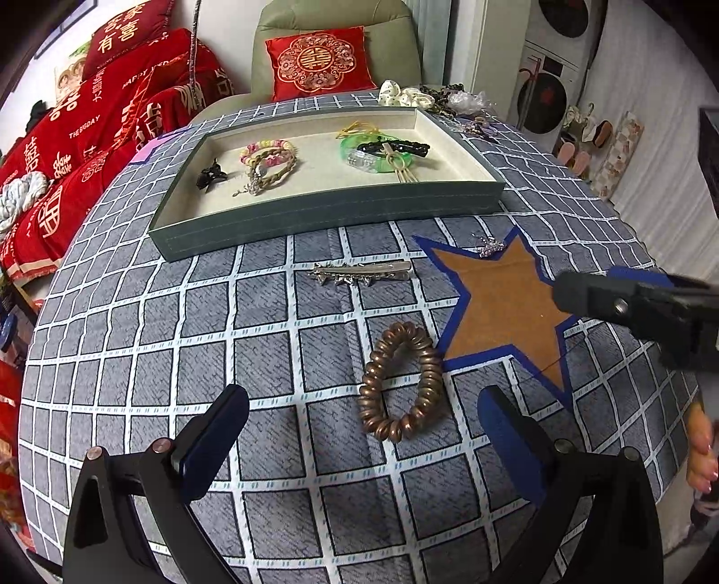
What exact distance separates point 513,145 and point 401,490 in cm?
48.2

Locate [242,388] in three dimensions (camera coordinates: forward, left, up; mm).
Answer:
(102, 49, -33)

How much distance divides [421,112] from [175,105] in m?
0.87

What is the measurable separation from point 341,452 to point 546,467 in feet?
0.30

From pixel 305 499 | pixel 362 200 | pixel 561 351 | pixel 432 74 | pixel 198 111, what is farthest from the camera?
pixel 432 74

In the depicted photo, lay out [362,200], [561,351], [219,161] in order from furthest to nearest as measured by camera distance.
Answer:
[219,161]
[362,200]
[561,351]

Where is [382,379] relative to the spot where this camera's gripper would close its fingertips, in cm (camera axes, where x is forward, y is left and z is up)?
(0.0, -1.0, 0.0)

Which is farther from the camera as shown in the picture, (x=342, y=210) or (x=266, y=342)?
(x=342, y=210)

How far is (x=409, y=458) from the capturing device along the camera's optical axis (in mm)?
116

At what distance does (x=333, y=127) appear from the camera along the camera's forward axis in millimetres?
305

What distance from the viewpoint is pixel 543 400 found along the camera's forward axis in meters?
0.13

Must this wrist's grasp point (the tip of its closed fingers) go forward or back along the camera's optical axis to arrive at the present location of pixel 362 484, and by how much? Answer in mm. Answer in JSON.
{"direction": "back", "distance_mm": 21}

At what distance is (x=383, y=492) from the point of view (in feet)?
0.35

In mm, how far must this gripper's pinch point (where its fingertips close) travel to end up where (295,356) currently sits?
40

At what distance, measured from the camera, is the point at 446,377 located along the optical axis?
0.14 m

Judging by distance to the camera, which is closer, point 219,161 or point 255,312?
point 255,312

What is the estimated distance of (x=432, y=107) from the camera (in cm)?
36.2

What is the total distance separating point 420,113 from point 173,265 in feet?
1.11

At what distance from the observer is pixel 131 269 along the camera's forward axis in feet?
0.59

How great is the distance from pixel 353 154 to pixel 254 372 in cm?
21.9

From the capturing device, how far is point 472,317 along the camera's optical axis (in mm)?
161

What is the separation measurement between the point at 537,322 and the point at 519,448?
0.387ft

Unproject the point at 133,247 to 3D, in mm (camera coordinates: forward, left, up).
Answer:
(196, 222, 58)

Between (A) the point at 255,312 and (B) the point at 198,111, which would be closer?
(A) the point at 255,312

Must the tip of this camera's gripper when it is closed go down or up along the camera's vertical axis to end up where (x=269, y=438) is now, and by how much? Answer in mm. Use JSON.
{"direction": "down", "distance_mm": 30}

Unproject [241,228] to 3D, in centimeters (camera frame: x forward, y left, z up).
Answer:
(17.9, 8.6, 5.6)

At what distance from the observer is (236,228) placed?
0.18 m
